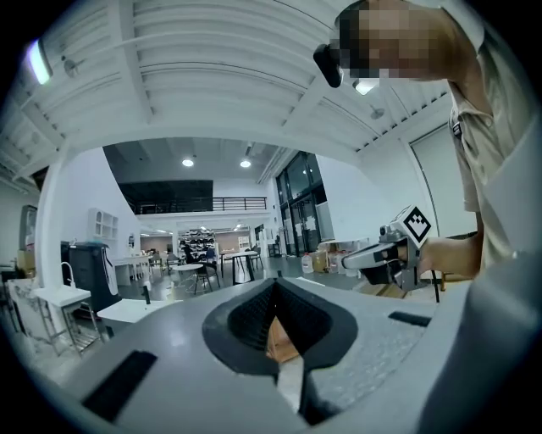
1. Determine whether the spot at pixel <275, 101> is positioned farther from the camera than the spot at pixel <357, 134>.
nope
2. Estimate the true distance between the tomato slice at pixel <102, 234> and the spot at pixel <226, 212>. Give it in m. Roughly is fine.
This photo doesn't show any tomato slice.
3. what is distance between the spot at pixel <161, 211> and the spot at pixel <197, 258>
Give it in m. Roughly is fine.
3.6 metres
